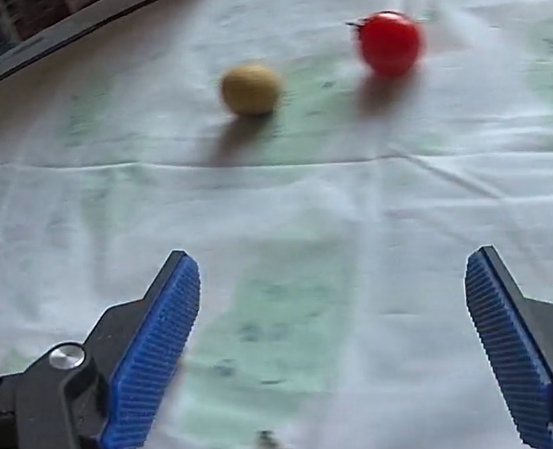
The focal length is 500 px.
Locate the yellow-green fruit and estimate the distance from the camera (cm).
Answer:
(250, 87), 21.0 cm

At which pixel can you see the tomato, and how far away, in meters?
(390, 42), 0.190 meters

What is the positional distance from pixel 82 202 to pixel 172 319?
0.154 metres

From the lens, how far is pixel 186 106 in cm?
24.8

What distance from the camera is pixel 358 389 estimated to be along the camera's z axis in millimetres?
141

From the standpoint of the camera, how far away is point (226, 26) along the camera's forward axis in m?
0.279

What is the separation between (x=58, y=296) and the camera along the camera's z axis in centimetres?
20.9

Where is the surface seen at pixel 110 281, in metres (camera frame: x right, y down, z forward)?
(-0.071, 0.026, 0.203)

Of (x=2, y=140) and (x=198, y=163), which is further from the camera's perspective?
(x=2, y=140)

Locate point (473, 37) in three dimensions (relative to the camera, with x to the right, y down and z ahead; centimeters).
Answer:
(8.9, -8.3, 19.8)

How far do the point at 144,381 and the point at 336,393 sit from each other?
0.072m

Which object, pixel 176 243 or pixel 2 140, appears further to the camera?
pixel 2 140

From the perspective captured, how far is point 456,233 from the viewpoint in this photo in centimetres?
15.5

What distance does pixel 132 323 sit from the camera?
3.74 inches

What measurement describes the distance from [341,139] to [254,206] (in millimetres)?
45

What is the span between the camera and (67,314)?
7.89 inches

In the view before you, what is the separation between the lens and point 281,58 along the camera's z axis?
24.2 centimetres

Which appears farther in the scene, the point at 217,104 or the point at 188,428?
the point at 217,104
